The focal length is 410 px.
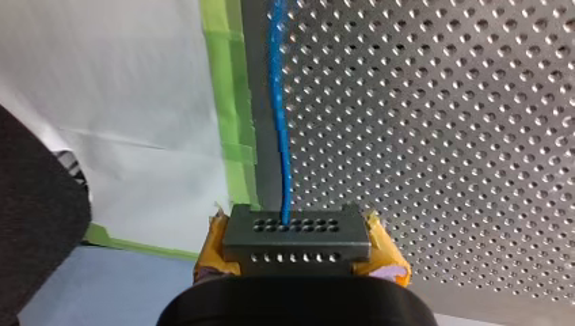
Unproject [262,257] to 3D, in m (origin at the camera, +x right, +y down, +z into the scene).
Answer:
(-0.008, 0.023, 0.115)

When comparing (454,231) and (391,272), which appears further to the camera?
(454,231)

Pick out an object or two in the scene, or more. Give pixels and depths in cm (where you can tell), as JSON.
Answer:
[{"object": "grey connector block", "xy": [296, 230], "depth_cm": 12.1}, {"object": "cable", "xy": [278, 102]}]

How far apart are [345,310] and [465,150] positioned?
34.5 centimetres

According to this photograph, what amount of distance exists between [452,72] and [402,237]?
0.671 ft

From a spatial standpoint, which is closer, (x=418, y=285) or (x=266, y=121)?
(x=266, y=121)

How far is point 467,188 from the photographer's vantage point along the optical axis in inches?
15.99

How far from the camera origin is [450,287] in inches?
19.76

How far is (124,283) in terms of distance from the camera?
71.6 cm

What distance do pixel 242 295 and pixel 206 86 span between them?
14.68 inches

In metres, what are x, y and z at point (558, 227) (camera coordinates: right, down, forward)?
(0.266, 0.052, 0.405)

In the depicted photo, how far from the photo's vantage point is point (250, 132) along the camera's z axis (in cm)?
44.4

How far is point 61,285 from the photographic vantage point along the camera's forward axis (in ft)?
2.439

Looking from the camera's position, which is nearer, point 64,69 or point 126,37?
point 126,37

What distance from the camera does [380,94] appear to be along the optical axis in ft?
1.220

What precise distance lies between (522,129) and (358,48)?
0.159 m

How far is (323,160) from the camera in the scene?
0.437 meters

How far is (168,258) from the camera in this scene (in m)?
0.672
